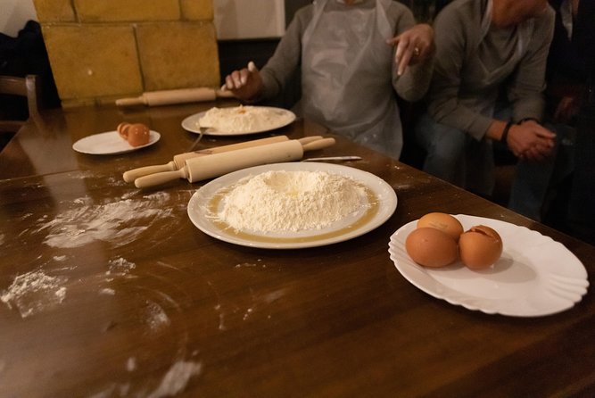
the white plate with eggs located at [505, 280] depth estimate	0.521 m
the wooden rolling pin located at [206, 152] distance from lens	0.883 m
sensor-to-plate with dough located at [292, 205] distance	0.642 m
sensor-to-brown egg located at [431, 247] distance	0.532 m
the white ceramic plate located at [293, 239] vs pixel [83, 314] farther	the white ceramic plate located at [293, 239]
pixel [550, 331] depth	0.471 m
